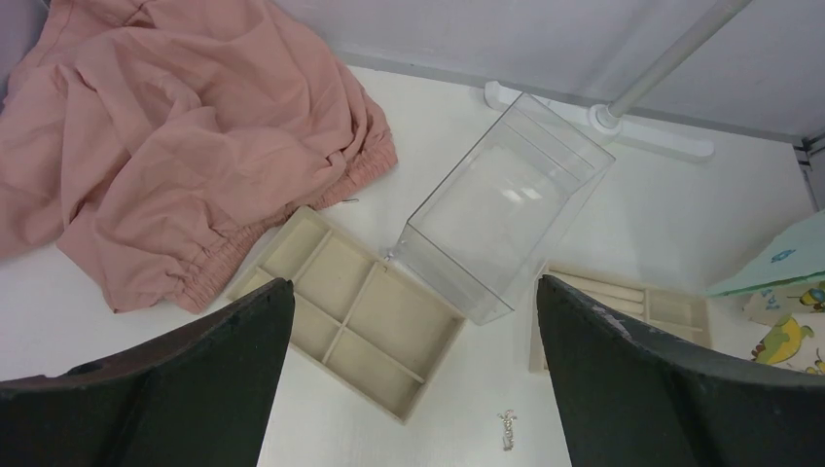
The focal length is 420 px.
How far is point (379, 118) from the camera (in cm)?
52.8
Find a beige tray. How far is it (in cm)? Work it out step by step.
Position in the image: (376, 328)
Edge pixels: (262, 251), (435, 370)
Apparent size = sqrt((435 - 262)**2 + (370 - 251)**2) = 210 px
True size ~ 23.0 cm
Depth = focal length * true size / apparent size = 420 * 23.0 / 210 = 46.0 cm
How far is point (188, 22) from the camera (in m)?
0.49
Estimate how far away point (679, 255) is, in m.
0.58
